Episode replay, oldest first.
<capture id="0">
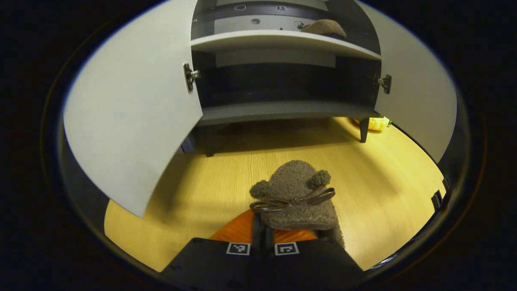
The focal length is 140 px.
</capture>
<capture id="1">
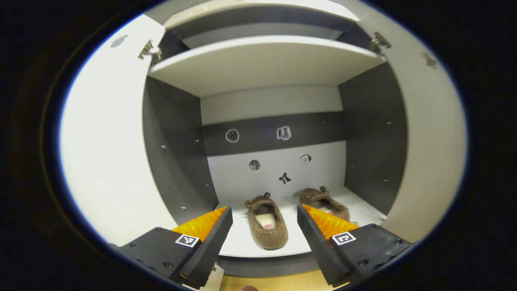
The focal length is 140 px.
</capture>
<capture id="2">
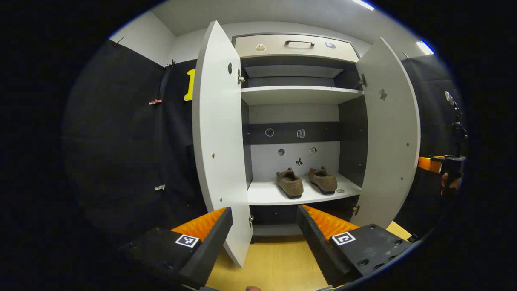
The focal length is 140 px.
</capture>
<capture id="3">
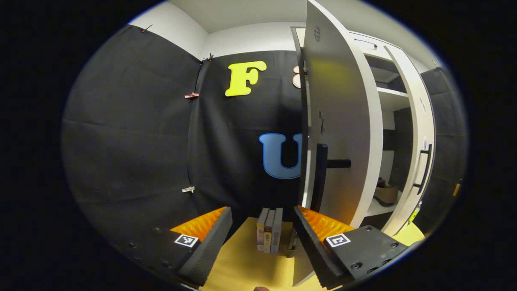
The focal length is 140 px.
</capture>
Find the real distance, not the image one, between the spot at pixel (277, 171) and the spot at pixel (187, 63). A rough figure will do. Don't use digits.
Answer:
One hundred six centimetres
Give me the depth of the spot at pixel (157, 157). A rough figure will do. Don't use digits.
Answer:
Fifty-eight centimetres
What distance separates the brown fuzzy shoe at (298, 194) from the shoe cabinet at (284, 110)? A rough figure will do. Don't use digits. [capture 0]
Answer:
Twenty centimetres
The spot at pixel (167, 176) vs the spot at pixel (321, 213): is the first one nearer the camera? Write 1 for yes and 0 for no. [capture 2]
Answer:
0
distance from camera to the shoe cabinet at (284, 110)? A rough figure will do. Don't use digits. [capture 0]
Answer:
Twenty-seven centimetres
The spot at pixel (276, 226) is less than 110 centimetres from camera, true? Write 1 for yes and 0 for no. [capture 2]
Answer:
1
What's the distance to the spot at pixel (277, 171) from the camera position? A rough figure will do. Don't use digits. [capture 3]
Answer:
Eighty-five centimetres
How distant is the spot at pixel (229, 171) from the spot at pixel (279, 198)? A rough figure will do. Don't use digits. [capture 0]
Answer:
Twenty centimetres
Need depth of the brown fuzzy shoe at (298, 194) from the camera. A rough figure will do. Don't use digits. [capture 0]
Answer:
Twelve centimetres
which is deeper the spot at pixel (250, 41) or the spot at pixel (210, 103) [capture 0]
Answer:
The spot at pixel (210, 103)
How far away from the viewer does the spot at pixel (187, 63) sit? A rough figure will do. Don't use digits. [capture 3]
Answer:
Seventy-one centimetres
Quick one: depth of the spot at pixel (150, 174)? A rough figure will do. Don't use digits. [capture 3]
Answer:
Fifty-three centimetres
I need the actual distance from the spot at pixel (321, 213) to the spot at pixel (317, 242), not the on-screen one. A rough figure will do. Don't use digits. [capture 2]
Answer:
Four centimetres
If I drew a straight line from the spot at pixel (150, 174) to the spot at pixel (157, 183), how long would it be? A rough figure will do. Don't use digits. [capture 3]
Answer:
Eight centimetres
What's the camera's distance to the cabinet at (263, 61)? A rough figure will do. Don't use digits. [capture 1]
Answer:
Twenty-three centimetres
